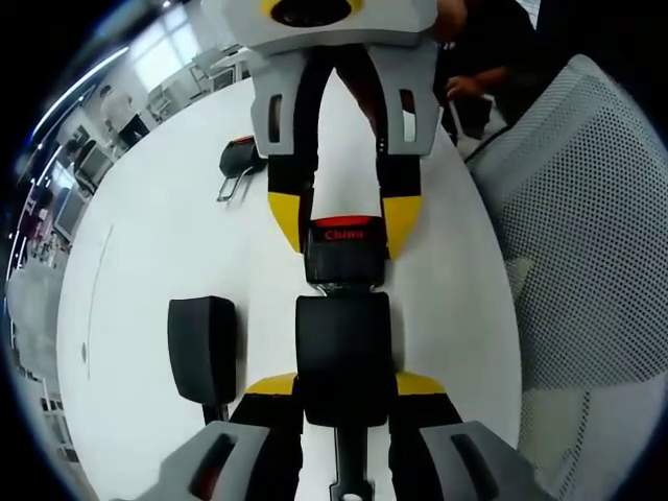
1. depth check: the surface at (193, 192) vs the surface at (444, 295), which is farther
surface at (193, 192)
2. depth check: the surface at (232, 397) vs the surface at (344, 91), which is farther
surface at (344, 91)
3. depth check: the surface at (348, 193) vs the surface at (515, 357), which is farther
surface at (348, 193)
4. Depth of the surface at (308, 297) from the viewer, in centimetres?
11.7
